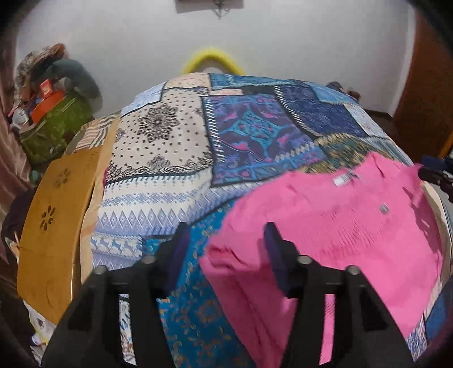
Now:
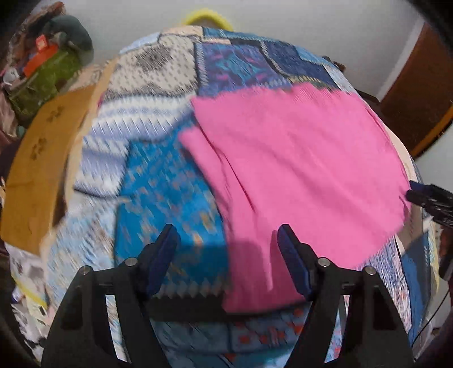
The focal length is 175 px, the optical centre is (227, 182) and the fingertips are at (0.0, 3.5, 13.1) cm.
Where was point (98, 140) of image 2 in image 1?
[107, 240]
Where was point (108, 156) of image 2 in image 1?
[121, 257]
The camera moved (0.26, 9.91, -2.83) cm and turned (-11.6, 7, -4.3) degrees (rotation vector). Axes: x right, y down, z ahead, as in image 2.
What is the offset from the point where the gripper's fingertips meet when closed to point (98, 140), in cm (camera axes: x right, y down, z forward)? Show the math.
In image 1: (107, 240)
Lens distortion: too large to triangulate
Depth ≈ 21.7 cm
Right of the camera ≈ -20.6 cm
Down from the camera ≈ -6.7 cm
Offset = (right, down, depth) − fingertips = (-20.6, -6.7, 21.7) − (0.0, 3.5, 13.1) = (-20.6, -10.2, 8.6) cm
Between the fingers? no
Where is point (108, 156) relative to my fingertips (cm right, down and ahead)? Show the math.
In image 1: (121, 257)
Lens distortion: too large to triangulate
Depth ≈ 23.0 cm
Right of the camera ≈ -19.1 cm
Down from the camera ≈ -4.3 cm
Offset = (right, down, depth) − fingertips = (-19.1, -4.3, 23.0) − (0.0, 3.5, 13.1) = (-19.1, -7.8, 9.9) cm
Between the fingers? no
